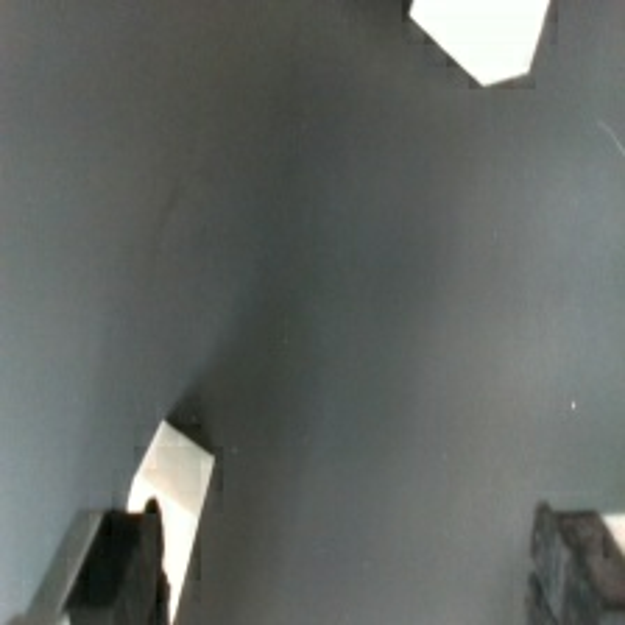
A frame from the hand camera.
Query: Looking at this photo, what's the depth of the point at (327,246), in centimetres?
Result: 16.1 cm.
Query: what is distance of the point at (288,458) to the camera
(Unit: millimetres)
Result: 169 mm.
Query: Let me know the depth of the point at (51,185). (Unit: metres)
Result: 0.154 m.
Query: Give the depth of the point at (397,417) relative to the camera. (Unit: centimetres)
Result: 17.0 cm.
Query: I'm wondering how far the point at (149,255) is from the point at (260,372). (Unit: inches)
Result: 1.8 in.
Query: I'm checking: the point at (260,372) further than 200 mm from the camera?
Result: No.
